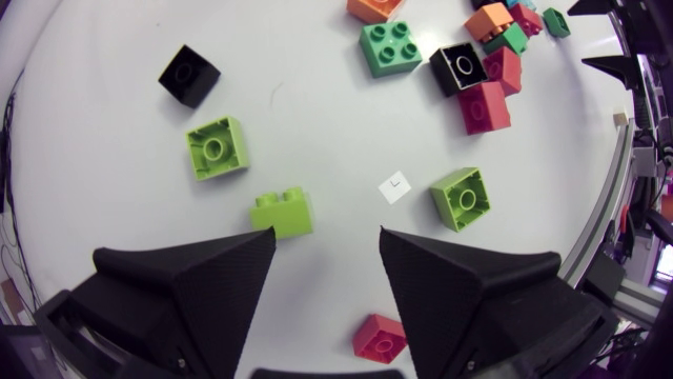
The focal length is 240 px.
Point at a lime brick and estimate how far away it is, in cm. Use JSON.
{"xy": [282, 213], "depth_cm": 12.1}
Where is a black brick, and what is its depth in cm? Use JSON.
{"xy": [189, 75], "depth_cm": 12.6}
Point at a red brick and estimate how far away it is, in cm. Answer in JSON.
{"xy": [380, 338], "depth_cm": 13.7}
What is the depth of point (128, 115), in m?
0.147
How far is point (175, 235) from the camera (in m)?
0.151
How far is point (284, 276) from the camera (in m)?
0.153
